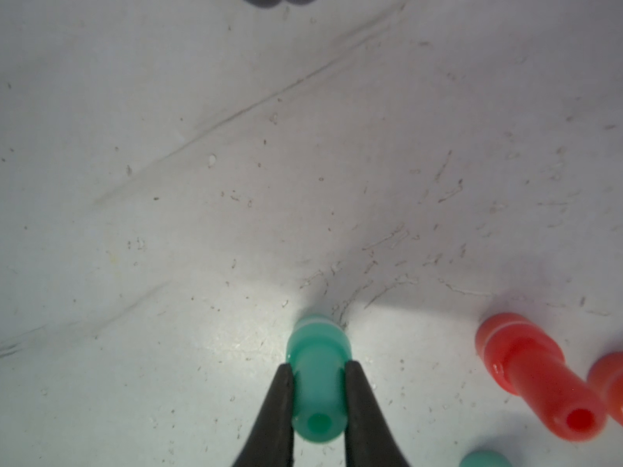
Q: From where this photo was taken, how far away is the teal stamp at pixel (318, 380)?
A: It's roughly 84 mm from the lens.
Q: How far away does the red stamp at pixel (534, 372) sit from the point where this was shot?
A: It's about 89 mm away.
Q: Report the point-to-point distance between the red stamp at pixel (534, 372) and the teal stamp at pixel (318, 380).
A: I get 74 mm.
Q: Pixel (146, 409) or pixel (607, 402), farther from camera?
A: Pixel (146, 409) sits farther back.
